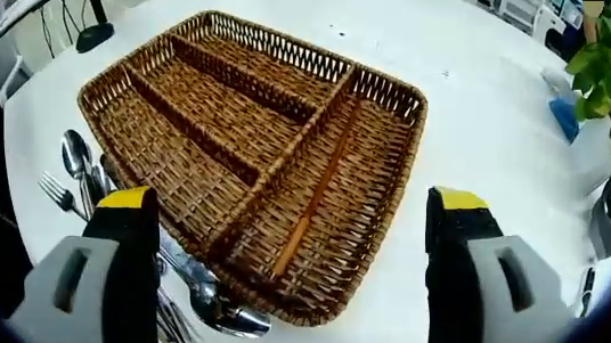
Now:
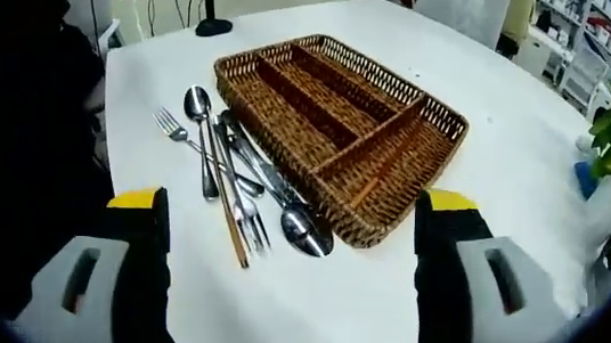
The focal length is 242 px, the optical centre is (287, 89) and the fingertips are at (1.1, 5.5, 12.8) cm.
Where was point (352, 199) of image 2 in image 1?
[279, 258]
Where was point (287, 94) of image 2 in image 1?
[165, 112]
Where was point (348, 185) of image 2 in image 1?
[268, 236]
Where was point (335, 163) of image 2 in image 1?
[243, 212]
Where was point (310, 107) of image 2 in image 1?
[192, 130]
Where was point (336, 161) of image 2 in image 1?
[245, 208]
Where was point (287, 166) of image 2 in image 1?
[183, 229]
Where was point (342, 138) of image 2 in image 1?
[244, 169]
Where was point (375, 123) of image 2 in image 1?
[291, 126]
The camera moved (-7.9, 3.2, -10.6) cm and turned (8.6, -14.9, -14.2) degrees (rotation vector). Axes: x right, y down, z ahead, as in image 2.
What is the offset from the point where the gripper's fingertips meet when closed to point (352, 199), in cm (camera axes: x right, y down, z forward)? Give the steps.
Match in image 1: (279, 258)
Lens distortion: too large to triangulate
Estimated depth ≈ 24.6 cm
Right of the camera ≈ 7.5 cm
Down from the camera ≈ 12.6 cm
Offset = (right, down, depth) - fingertips = (7.5, 12.6, 24.6) - (1.1, 5.5, 12.8) = (6.4, 7.1, 11.8) cm
If I closed now, would that point be between the fingertips? no
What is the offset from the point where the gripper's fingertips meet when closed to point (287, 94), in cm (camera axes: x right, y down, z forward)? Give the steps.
Match in image 1: (165, 112)
Lens distortion: too large to triangulate
Estimated depth ≈ 38.0 cm
Right of the camera = (x - centre x) · depth / focal length = (287 - 287) · 38.0 / 242 = 0.0 cm
Down from the camera = (y - centre y) · depth / focal length = (94 - 89) · 38.0 / 242 = 0.8 cm
Offset = (right, down, depth) - fingertips = (0.0, 0.8, 38.0) - (1.1, 5.5, 12.8) = (-1.1, -4.7, 25.2) cm
If I closed now, would that point be between the fingertips? no
